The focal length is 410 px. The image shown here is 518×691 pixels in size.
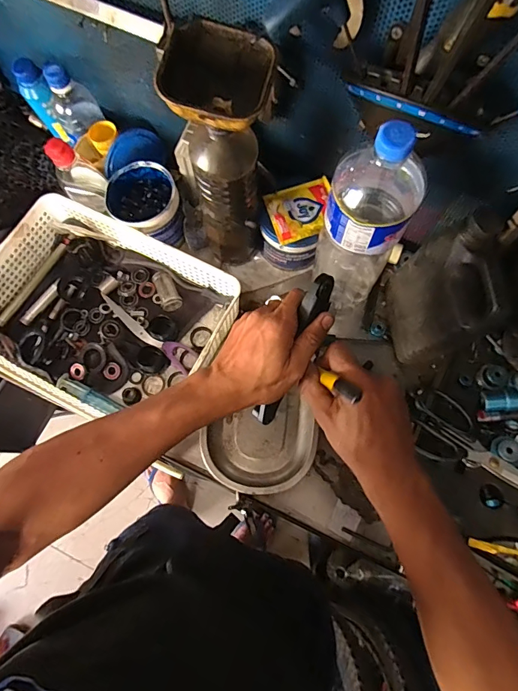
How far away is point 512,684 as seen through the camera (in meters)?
0.288

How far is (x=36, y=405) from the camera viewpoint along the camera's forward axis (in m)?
0.748

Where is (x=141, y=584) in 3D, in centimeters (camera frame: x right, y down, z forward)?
(-11.3, 23.0, 39.2)

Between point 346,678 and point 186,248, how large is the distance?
875mm

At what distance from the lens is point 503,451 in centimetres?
48.7

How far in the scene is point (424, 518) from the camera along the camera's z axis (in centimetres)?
34.4

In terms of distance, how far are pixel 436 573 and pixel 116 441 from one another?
288 millimetres

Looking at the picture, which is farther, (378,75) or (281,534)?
(281,534)

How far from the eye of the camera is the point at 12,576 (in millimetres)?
1243

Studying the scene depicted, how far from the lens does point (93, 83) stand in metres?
0.580

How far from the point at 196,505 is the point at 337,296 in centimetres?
99.9

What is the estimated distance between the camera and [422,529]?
0.341 m

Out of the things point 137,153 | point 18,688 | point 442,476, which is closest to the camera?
point 18,688

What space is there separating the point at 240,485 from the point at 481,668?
29.7 cm

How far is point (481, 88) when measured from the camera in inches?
13.06

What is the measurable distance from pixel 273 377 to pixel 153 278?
0.314 metres

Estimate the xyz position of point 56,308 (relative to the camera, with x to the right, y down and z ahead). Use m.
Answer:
(-0.303, -0.055, 0.609)

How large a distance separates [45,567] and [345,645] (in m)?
0.948

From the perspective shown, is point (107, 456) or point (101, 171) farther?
point (101, 171)

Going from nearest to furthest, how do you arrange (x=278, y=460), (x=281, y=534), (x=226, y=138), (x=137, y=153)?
(x=226, y=138) < (x=278, y=460) < (x=137, y=153) < (x=281, y=534)

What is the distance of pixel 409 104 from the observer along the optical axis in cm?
35.7

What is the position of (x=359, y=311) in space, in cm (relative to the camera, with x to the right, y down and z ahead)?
(15.0, -5.1, 61.1)

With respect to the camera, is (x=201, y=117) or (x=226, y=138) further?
(x=226, y=138)
